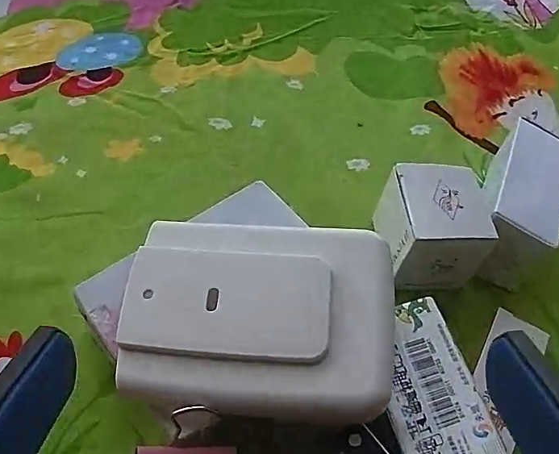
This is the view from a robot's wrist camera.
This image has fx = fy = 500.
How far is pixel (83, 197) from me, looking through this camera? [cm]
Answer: 22.5 cm
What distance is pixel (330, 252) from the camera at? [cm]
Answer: 15.5 cm
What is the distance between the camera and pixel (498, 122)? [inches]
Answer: 12.0 in
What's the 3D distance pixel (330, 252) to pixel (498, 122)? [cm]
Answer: 21.2 cm
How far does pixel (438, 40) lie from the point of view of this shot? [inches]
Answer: 13.4 in
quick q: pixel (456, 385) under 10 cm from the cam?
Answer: no
